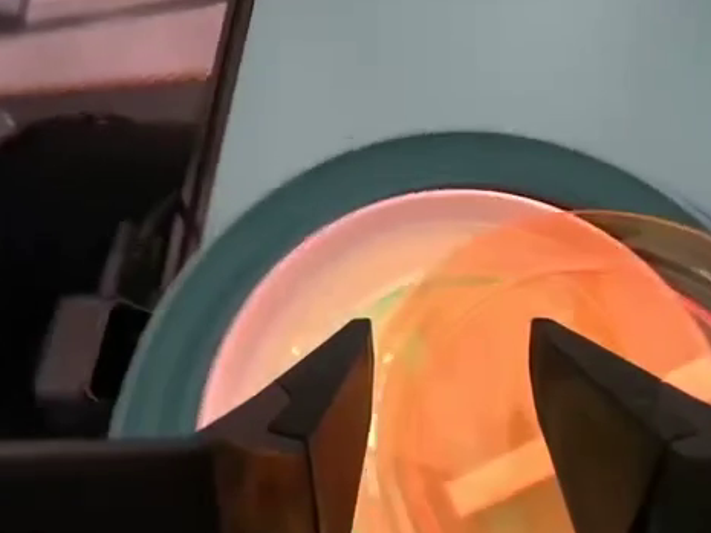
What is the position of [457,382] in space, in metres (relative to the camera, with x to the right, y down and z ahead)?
(0.037, 0.042, 0.176)

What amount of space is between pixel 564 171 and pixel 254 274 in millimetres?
127

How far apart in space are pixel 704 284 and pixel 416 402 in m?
0.107

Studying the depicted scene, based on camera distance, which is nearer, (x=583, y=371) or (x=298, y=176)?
(x=583, y=371)

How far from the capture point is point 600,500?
7.2 cm

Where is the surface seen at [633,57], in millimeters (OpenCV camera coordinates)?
(133, -101, 226)

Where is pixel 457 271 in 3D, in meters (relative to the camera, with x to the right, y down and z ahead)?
(0.039, 0.002, 0.186)

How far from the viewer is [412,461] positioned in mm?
174

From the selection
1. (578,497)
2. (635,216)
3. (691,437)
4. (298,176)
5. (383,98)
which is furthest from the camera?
(383,98)

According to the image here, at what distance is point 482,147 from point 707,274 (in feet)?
0.303

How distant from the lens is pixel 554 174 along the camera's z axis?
0.182 meters

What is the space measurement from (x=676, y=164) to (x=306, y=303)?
0.556 ft

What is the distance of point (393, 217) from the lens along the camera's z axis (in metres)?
0.192

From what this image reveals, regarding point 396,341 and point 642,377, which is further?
point 396,341

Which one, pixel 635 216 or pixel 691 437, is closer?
pixel 691 437

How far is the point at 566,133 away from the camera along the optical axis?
0.225 meters

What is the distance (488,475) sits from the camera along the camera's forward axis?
16.5 centimetres

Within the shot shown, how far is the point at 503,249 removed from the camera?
7.15 inches

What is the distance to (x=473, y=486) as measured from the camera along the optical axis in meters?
0.166

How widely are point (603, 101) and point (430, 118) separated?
8.3 centimetres

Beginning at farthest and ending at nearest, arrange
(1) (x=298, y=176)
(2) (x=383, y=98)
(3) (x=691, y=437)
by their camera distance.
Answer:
(2) (x=383, y=98), (1) (x=298, y=176), (3) (x=691, y=437)

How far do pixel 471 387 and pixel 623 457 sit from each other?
11.1cm

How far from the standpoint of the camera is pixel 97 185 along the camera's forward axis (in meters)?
0.305
